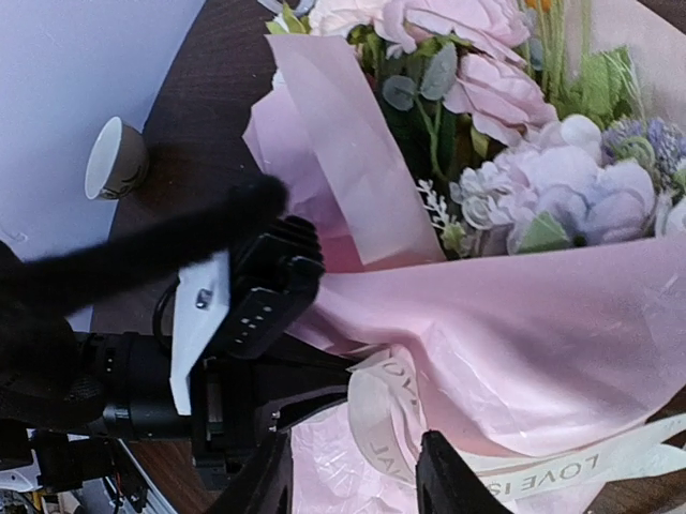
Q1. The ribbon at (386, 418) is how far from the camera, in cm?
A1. 17.1 cm.

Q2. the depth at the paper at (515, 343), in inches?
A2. 4.8 in.

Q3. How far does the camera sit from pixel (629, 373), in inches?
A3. 3.7 in.

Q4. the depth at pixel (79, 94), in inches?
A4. 16.2 in.

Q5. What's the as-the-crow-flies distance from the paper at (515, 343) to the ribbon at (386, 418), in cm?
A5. 8.2 cm.

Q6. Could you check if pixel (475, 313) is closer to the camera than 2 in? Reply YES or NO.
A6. NO.

